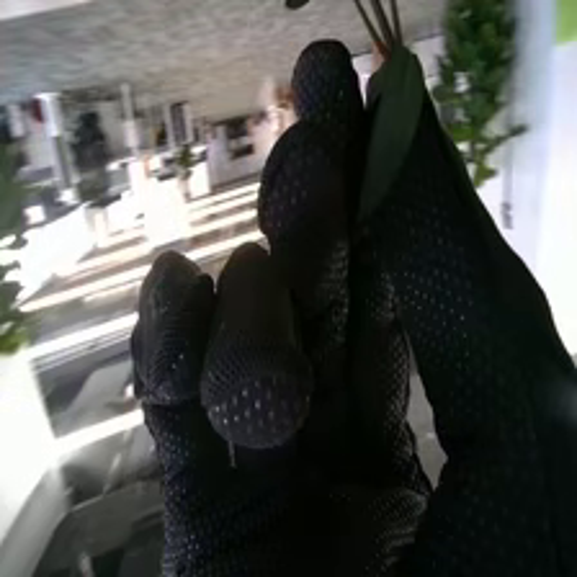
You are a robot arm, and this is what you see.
Give me the range from the camera to point (485, 101). [feet] 6.1
